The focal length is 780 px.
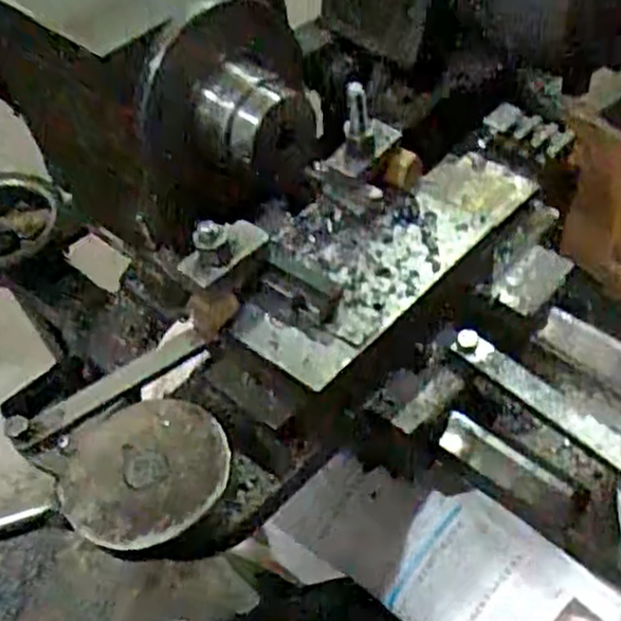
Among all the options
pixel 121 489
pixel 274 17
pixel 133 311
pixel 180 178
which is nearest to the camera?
pixel 121 489

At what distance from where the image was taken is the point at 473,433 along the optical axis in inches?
19.77

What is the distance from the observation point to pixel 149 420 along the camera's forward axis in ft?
1.62

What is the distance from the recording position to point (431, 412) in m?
0.50

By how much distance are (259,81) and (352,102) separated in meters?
0.09

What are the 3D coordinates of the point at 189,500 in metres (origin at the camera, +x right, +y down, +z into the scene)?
(-0.070, 0.111, 0.449)

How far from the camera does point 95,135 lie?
68.1cm

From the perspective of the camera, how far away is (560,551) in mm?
523

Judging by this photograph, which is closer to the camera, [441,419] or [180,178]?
[441,419]

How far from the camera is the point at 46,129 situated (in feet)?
2.39

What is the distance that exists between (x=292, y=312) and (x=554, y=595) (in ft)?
0.88

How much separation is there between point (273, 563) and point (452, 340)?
0.45 metres

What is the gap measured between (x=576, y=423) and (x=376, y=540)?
0.23 m

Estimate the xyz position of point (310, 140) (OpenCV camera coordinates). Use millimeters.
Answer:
(2, -113, 551)

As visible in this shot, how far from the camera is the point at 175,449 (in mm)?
478

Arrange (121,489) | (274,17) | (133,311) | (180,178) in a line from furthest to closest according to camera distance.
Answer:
(133,311)
(180,178)
(274,17)
(121,489)

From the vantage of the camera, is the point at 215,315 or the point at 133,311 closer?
the point at 215,315

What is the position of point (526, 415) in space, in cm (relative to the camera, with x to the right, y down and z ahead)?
(14.3, 6.9, 49.8)

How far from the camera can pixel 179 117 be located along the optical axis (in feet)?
1.99

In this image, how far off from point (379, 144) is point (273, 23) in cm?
10.5

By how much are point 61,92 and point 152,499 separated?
38.8 centimetres

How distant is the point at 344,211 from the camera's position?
21.67 inches

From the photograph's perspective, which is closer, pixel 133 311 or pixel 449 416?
pixel 449 416
